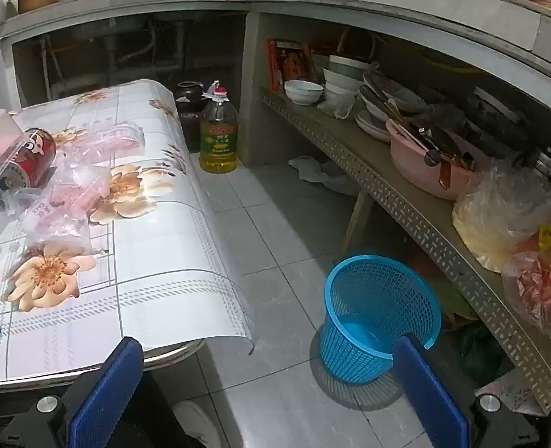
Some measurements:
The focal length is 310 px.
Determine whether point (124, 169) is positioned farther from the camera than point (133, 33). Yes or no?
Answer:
No
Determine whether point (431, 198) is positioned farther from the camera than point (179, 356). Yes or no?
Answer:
Yes
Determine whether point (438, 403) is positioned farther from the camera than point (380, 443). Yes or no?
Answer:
No
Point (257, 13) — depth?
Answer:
That's 36.4 inches.
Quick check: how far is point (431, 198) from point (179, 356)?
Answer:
Just about 23.2 inches.
